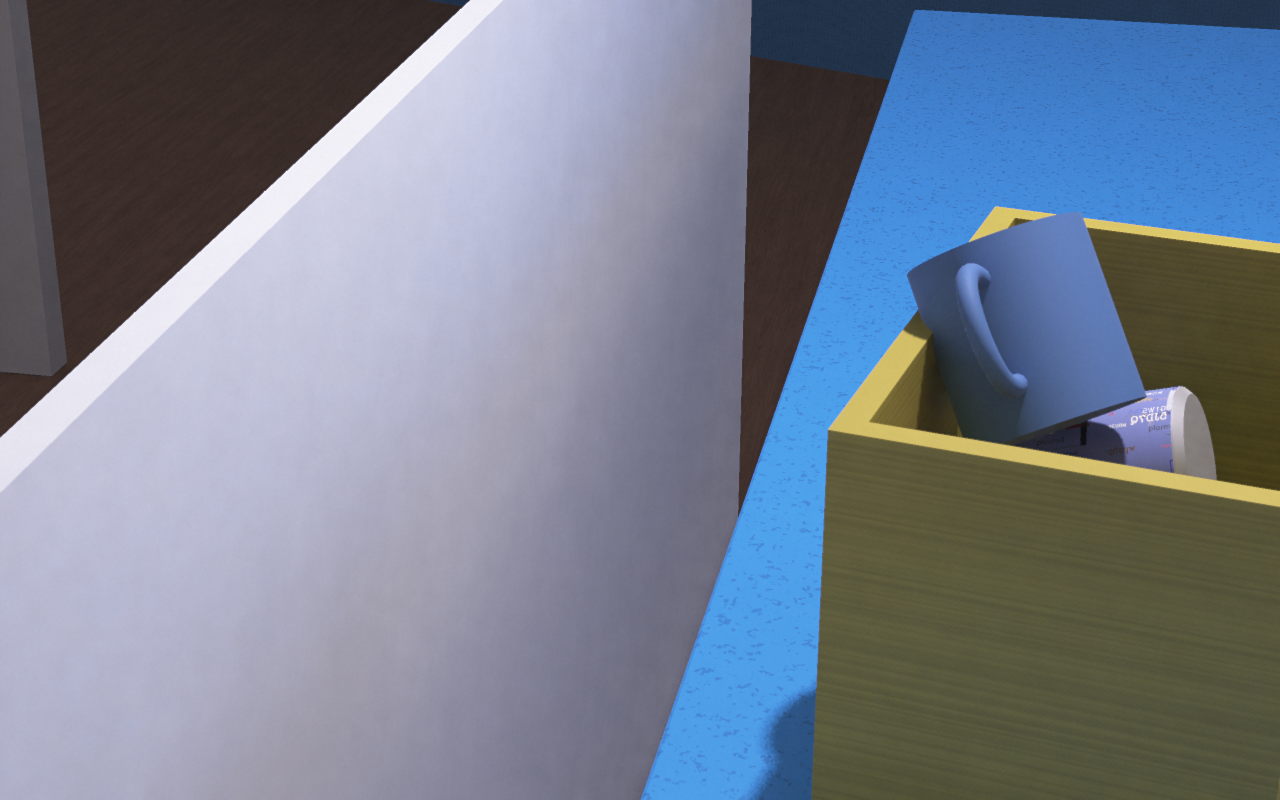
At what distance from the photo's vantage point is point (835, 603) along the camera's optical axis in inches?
37.80

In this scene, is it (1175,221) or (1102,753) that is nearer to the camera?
(1102,753)

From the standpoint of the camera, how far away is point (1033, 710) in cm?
94.4

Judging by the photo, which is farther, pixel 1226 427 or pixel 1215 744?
pixel 1226 427

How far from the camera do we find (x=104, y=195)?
4.40 m

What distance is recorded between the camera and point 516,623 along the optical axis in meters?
1.58

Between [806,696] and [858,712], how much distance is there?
17.1cm

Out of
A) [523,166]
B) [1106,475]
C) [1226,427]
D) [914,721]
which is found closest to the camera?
[1106,475]

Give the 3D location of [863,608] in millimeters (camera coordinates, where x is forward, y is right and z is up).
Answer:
(956, 97, -90)

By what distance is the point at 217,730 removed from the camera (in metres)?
1.00

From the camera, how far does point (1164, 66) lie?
2213 mm

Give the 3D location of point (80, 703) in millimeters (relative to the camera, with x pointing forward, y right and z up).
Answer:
(853, -216, -117)

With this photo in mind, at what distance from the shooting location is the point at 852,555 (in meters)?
0.95

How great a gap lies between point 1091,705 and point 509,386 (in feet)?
2.11

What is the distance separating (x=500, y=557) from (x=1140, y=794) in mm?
653

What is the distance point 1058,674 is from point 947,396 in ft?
0.62

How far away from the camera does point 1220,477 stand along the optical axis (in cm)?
117.9

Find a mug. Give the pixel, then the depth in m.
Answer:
[1026, 331], 0.991 m
